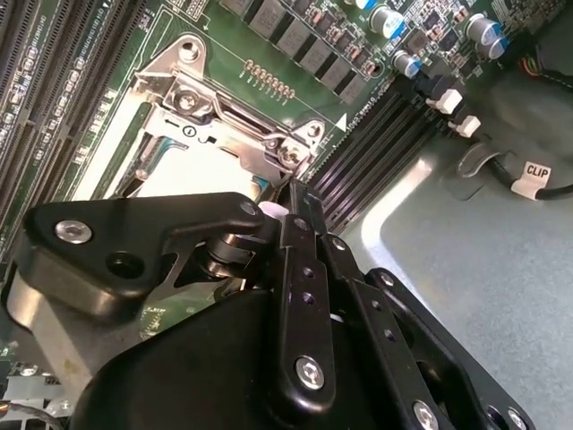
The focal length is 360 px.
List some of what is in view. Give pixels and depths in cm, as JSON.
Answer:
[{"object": "cpu cover", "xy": [228, 113], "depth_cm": 12.0}]

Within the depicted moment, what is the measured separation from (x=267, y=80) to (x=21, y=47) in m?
0.069

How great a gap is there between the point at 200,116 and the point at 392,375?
9.3 centimetres

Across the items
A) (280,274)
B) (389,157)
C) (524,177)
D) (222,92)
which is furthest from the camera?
(389,157)

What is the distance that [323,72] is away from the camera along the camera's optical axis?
0.120 meters

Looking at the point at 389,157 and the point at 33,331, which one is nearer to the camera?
the point at 33,331

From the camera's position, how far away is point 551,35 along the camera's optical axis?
145 mm

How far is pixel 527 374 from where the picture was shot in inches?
4.93

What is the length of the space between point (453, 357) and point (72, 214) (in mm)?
95

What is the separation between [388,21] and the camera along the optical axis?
11.3cm

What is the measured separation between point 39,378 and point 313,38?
0.214 metres

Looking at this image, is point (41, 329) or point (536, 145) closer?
point (41, 329)

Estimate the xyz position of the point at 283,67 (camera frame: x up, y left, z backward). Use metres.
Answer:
(0.050, 0.001, -0.119)

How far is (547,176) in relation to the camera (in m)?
0.132

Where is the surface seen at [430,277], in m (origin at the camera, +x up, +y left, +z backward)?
(-0.029, -0.066, -0.162)

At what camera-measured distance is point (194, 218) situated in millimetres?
92

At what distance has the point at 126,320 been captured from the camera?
67mm

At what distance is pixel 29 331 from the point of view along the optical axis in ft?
0.222
